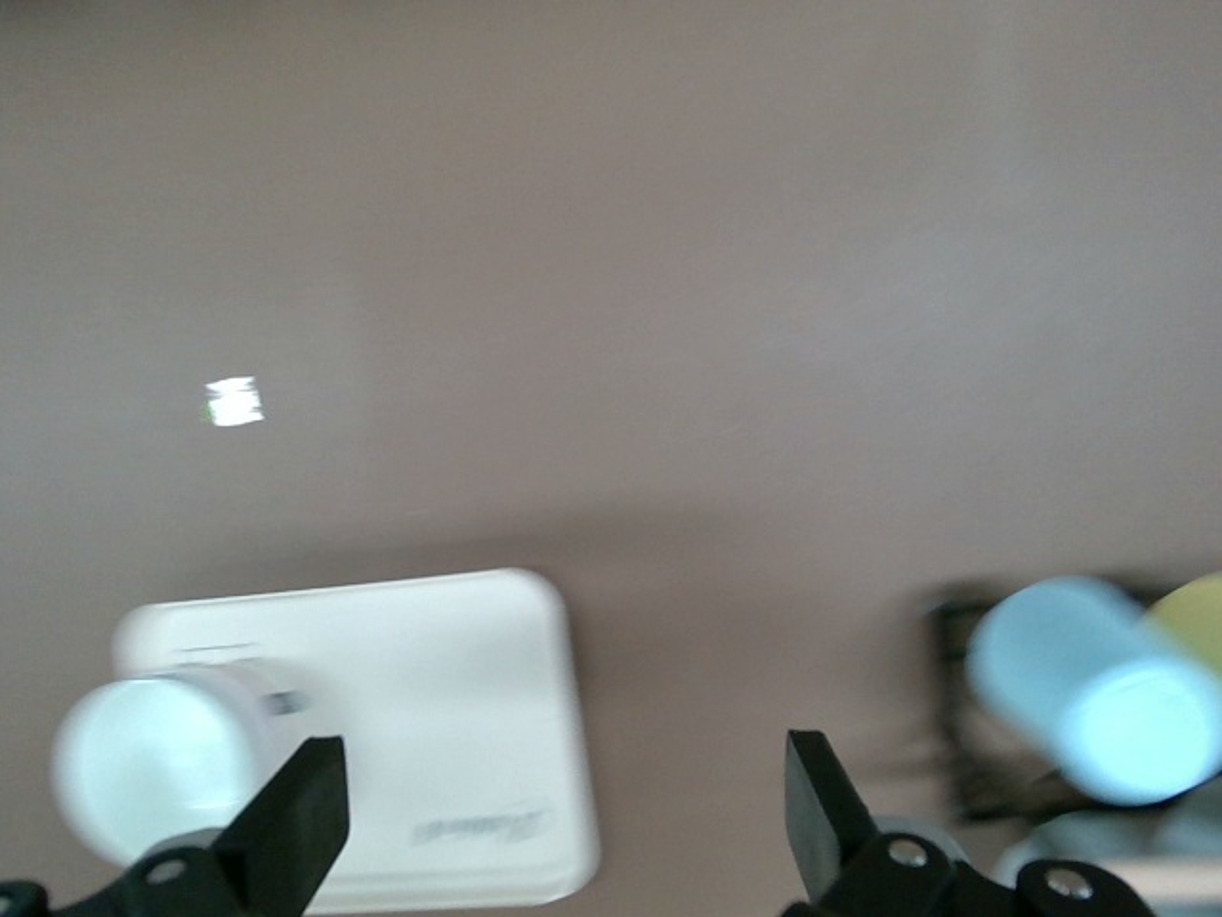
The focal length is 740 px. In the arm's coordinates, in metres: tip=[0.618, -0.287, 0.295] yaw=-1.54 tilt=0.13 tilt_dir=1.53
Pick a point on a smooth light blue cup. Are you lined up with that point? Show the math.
Smooth light blue cup: at (1066, 660)
Going straight down, the gripper lands at: (665, 527)
Gap right in the picture ≈ 0.182 m
Gap up in the picture ≈ -0.038 m
Picture right, in the arm's axes = (cos(yaw), sin(yaw)) = (cos(-1.54), sin(-1.54)) = (0.031, -1.000)
Picture up, in the arm's axes = (-sin(yaw), cos(yaw)) = (1.000, 0.031)
Move = gap right × picture right + gap up × picture up = 0.182 × (0.031, -1.000) + (-0.038) × (1.000, 0.031) = (-0.032, -0.183) m
Target = tip + move = (0.618, -0.287) + (-0.032, -0.183) = (0.586, -0.470) m
Length of the move = √((-0.032)² + (-0.183)²) = 0.186 m
Lined up (within 0.02 m)? 0.186 ≥ 0.02, so no
